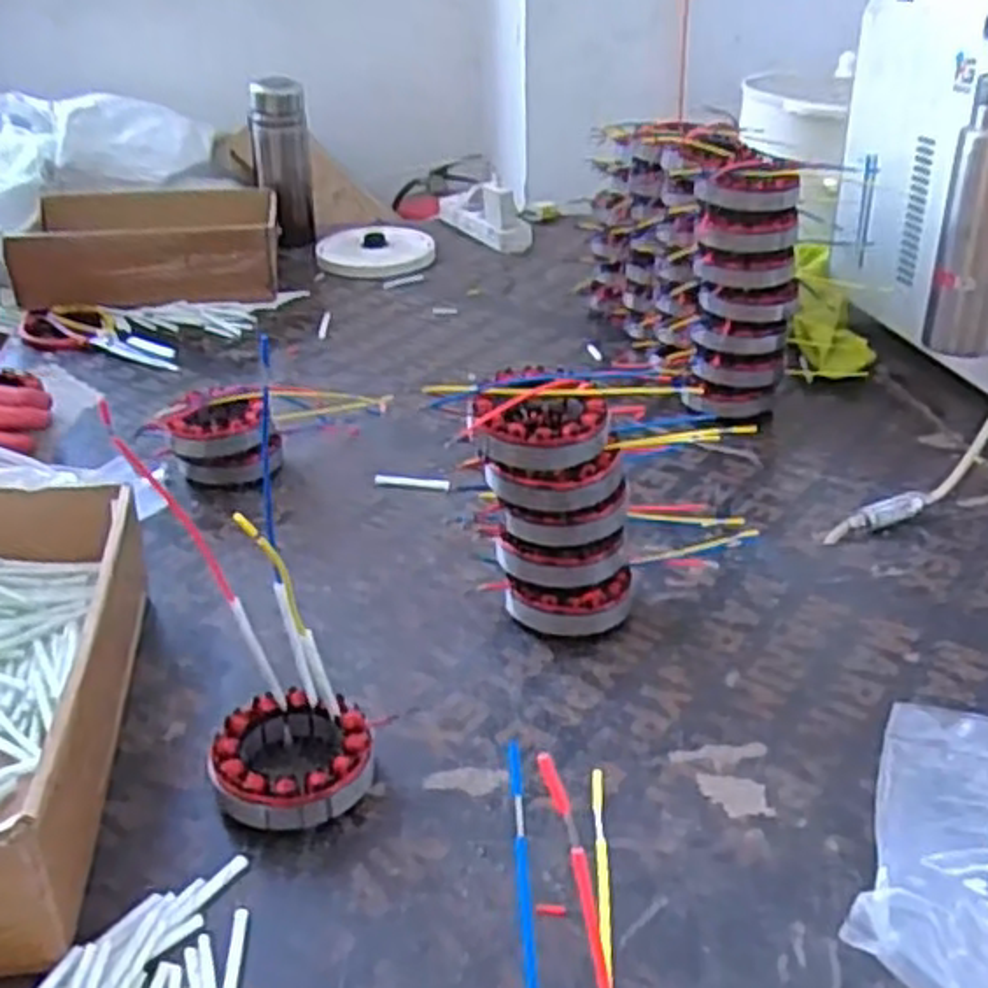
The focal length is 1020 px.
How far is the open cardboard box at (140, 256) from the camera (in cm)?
127.3
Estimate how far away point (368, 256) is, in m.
1.374
